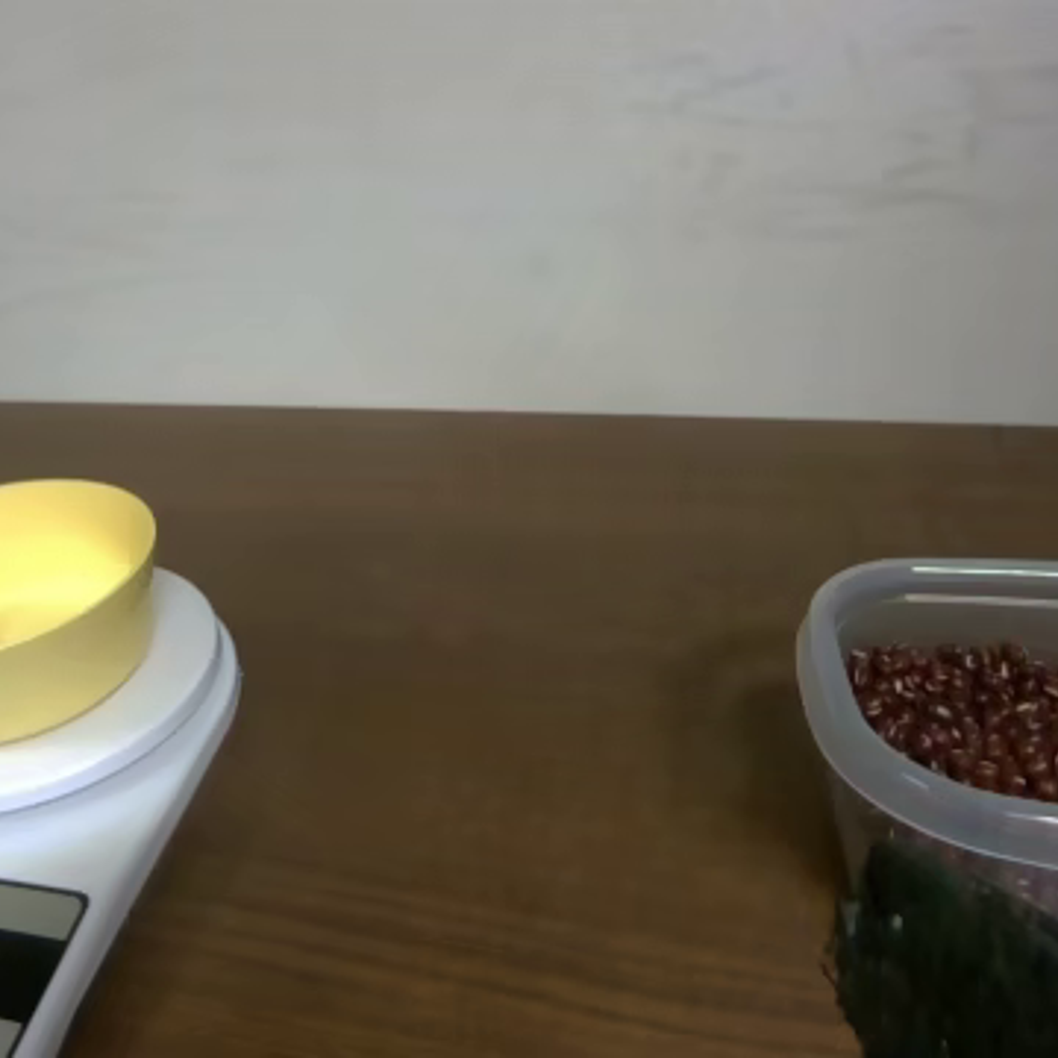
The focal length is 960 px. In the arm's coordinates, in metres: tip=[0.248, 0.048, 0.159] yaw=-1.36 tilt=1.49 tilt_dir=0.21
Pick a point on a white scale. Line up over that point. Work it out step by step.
White scale: pixel (48, 809)
Where the gripper would land: below the picture
Offset right in the picture ≈ -0.130 m
Offset up in the picture ≈ 0.163 m
Picture right, in the arm's axes = (cos(yaw), sin(yaw)) = (cos(-1.36), sin(-1.36)) = (0.209, -0.978)
Picture up, in the arm's axes = (-sin(yaw), cos(yaw)) = (0.978, 0.209)
Move = offset right × picture right + offset up × picture up = -0.130 × (0.209, -0.978) + 0.163 × (0.978, 0.209) = (0.132, 0.161) m
Goal = tip + move = (0.248, 0.048) + (0.132, 0.161) = (0.380, 0.209) m
Length of the move = √(0.132² + 0.161²) = 0.208 m
Lined up before the move (within 0.02 m)? 0.208 ≥ 0.02, so no
